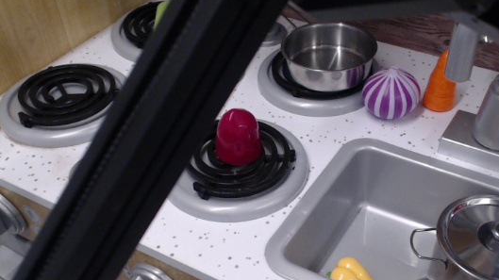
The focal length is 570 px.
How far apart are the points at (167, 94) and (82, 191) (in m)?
0.040
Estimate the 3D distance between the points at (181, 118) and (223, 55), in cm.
2.1
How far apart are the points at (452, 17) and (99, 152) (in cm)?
11.4
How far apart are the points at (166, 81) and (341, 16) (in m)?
0.051
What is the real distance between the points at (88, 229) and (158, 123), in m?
0.037
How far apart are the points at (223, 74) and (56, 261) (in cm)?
7.4
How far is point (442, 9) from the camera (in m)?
0.141
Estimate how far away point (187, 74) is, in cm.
15.4
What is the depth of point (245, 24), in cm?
15.6
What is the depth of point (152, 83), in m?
0.157
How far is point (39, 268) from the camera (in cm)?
17.4
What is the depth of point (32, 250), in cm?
17.8
